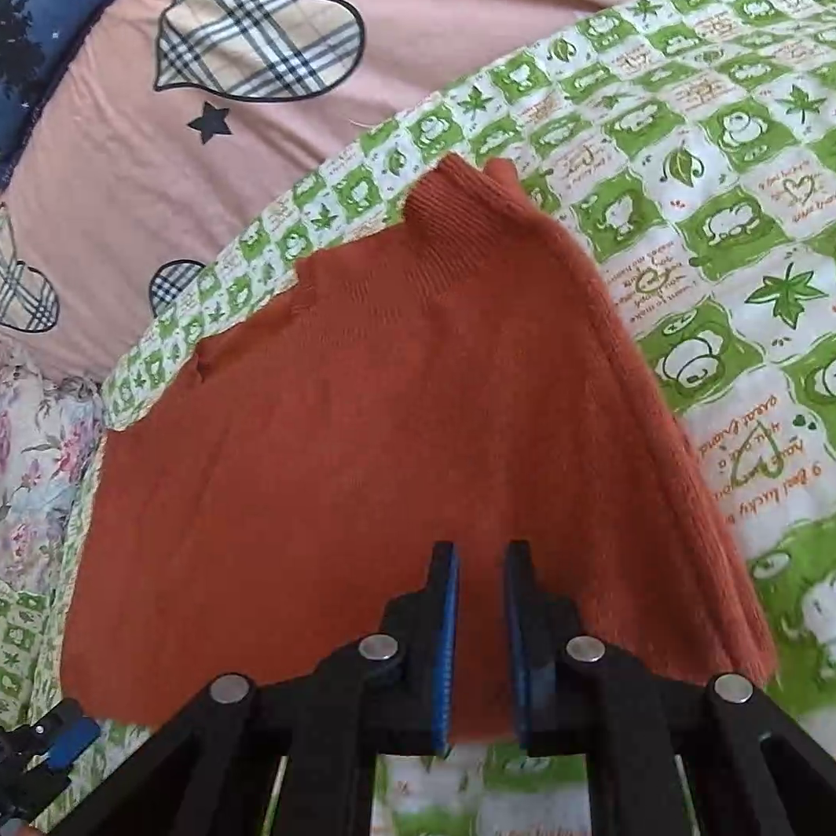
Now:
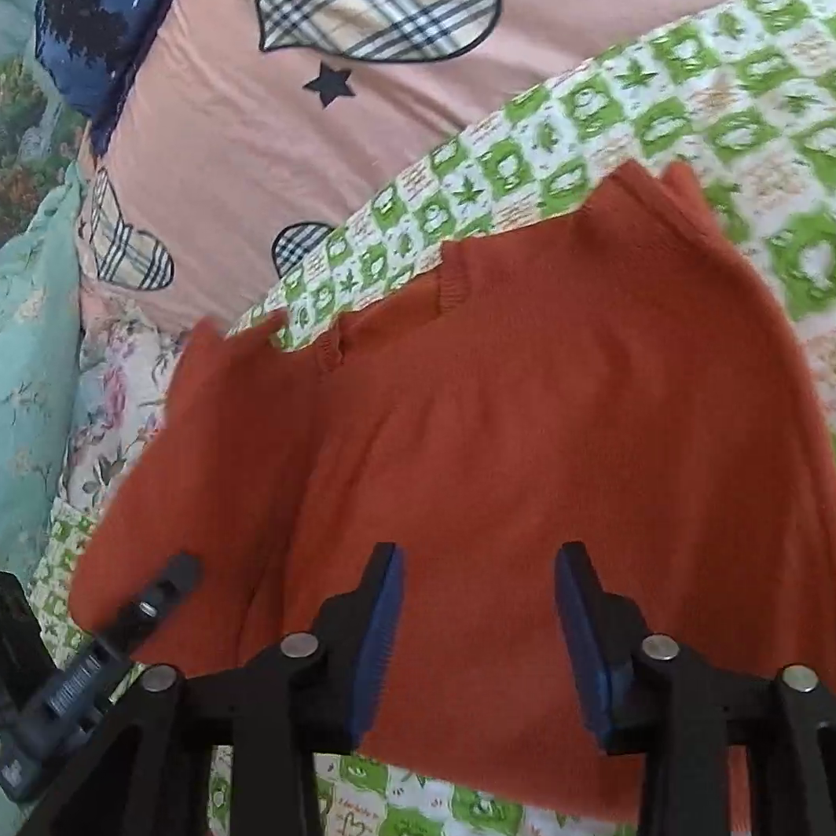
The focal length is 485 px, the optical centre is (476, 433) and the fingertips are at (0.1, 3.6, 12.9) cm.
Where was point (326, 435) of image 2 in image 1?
[188, 448]
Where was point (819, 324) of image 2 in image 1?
[623, 260]
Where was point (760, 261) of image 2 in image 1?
[570, 223]
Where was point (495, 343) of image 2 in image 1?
[335, 337]
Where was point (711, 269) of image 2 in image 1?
[520, 231]
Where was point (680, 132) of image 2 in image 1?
[509, 141]
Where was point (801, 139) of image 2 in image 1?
[609, 124]
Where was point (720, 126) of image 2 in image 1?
[542, 129]
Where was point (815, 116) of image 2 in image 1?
[625, 106]
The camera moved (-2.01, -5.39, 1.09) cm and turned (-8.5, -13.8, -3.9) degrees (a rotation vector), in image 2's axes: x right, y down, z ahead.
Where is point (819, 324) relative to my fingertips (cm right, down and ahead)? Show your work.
Match in image 1: (623, 260)
Lens distortion: noticeable, but triangulation still works here
Corrected for the turn = (623, 260) rotated by (8.5, 13.8, 3.9) degrees = (798, 163)
Parallax in y = 163 - 324 = -161 px
Pixels from centre = 163 - 433 = -270 px
Depth = (focal length * move down - pixels from centre * move ahead) / parallax = (485 * (-5.39) - (-270) * 1.09) / (-161) = (-2614.15 - (-294.3)) / (-161) = -2319.85 / (-161) = 14.4 cm
Right of the camera: about 12.8 cm
Down from the camera: about -4.0 cm
Offset = (right, down, depth) - fingertips = (12.8, -4.0, 14.4) - (0.1, 3.6, 12.9) = (12.7, -7.6, 1.5) cm
Between the fingers? no
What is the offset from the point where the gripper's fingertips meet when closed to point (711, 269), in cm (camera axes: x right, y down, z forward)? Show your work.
Match in image 1: (520, 231)
Lens distortion: noticeable, but triangulation still works here
Corrected for the turn = (520, 231) rotated by (8.5, 13.8, 3.9) degrees = (671, 133)
Parallax in y = 133 - 269 = -136 px
Pixels from centre = 133 - 433 = -300 px
Depth = (focal length * move down - pixels from centre * move ahead) / parallax = (485 * (-5.39) - (-300) * 1.09) / (-136) = (-2614.15 - (-327)) / (-136) = -2287.15 / (-136) = 16.8 cm
Right of the camera: about 9.3 cm
Down from the camera: about -6.5 cm
Offset = (right, down, depth) - fingertips = (9.3, -6.5, 16.8) - (0.1, 3.6, 12.9) = (9.2, -10.1, 3.9) cm
Between the fingers? no
